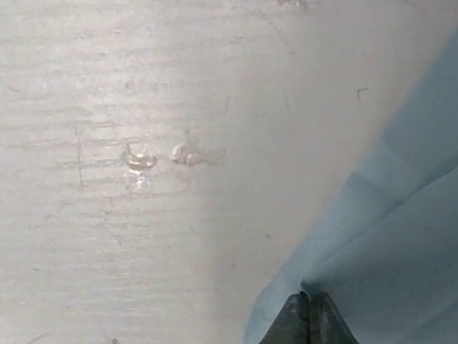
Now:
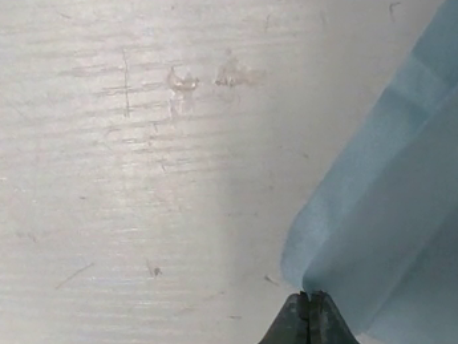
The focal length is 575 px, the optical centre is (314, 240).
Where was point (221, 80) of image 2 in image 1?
[179, 159]
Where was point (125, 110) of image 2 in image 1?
[79, 185]
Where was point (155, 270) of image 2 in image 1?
[114, 341]
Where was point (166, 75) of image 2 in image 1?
[121, 151]
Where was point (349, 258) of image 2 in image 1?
hidden
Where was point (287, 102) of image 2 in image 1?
[249, 183]
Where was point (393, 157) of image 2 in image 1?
[360, 240]
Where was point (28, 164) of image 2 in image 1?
out of view
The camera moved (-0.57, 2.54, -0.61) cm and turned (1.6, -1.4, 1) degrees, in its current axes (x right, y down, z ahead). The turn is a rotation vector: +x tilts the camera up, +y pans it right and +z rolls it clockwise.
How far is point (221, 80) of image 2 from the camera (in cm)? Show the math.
Match in image 1: (179, 159)
Lens distortion: small
With the camera's turn undone = (179, 159) rotated by (-1.6, 1.4, -1) degrees = (193, 178)
Disparity in y = 178 - 80 = 98 px
Pixels from centre = 178 - 240 = -62 px
Depth = (focal length · move down - pixels from centre · move ahead) / disparity = (575 · 2.54 - (-62) · (-0.61)) / 98 = (1460.5 - 37.82) / 98 = 1422.68 / 98 = 14.5 cm
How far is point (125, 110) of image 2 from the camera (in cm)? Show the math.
Match in image 1: (79, 185)
Lens distortion: small
With the camera's turn undone = (79, 185) rotated by (-1.6, 1.4, -1) degrees = (95, 206)
Disparity in y = 206 - 110 = 96 px
Pixels from centre = 206 - 240 = -34 px
Depth = (focal length · move down - pixels from centre · move ahead) / disparity = (575 · 2.54 - (-34) · (-0.61)) / 96 = (1460.5 - 20.74) / 96 = 1439.76 / 96 = 15.0 cm
